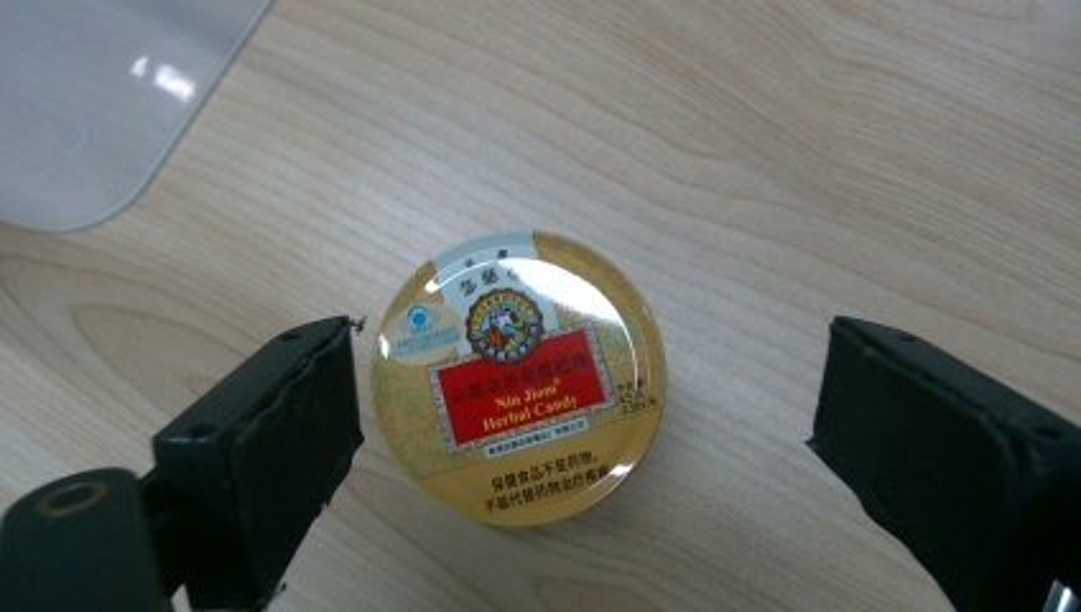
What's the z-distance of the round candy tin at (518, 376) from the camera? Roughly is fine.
13cm.
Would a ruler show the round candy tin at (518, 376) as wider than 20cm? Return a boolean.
false
